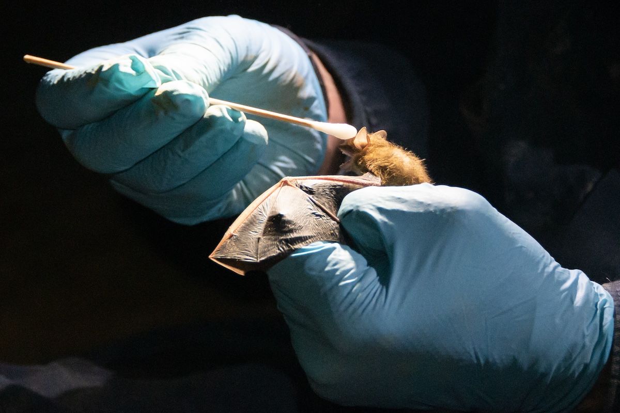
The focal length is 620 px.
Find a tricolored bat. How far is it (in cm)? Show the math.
Pixel: (311, 204)
Edges: (216, 261), (404, 149)
Apparent size = sqrt((404 - 216)^2 + (261 - 149)^2) = 219 px
Physical size ≈ 8.8 cm
Distance from the camera = focal length * physical size / apparent size = 620 * 8.8 / 219 = 24.9 cm
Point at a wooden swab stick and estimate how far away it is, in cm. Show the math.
Pixel: (319, 126)
Edges: (24, 57), (356, 133)
Apparent size = sqrt((356 - 24)^2 + (133 - 57)^2) = 341 px
Physical size ≈ 14.8 cm
Distance from the camera = focal length * physical size / apparent size = 620 * 14.8 / 341 = 26.9 cm
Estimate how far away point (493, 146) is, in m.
0.339
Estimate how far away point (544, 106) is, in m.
0.328
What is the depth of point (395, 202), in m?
0.243
